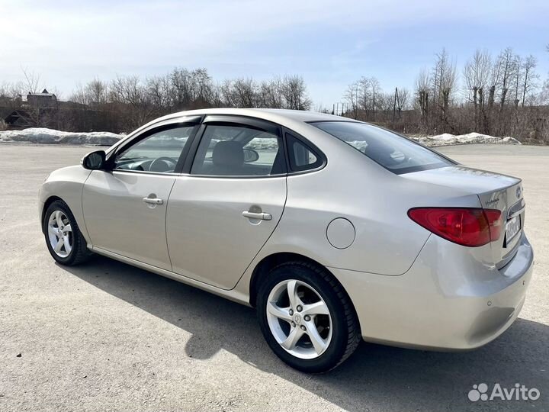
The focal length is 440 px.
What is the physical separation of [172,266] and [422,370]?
199cm

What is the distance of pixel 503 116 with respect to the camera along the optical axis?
38406mm

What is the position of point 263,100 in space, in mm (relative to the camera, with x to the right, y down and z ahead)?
(-1390, -13281, 55188)

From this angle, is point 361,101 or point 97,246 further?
point 361,101

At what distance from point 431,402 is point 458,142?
31997 mm

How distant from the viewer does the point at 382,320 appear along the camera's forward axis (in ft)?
8.05

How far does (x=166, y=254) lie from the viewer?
3.52 metres

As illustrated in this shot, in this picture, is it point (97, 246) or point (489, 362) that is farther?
point (97, 246)

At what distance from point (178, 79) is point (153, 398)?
56.6 m

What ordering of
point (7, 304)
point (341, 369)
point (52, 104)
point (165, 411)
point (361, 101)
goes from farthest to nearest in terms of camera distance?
point (361, 101) > point (52, 104) > point (7, 304) > point (341, 369) > point (165, 411)

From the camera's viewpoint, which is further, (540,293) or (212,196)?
(540,293)

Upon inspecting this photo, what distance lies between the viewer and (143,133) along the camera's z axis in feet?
13.0

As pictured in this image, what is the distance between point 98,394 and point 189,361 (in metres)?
0.60

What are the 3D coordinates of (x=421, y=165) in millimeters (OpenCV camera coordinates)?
(1003, -274, 3000)

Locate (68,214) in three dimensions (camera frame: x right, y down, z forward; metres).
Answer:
(-2.11, 0.09, 4.50)

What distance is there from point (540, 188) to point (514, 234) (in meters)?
9.24

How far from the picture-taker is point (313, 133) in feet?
9.62

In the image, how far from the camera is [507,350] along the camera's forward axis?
3143mm

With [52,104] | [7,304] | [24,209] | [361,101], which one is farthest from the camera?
[361,101]

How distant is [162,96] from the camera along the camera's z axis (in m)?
50.9

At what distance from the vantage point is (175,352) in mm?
3070

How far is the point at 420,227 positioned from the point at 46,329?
2.83m

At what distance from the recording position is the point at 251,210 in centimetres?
291
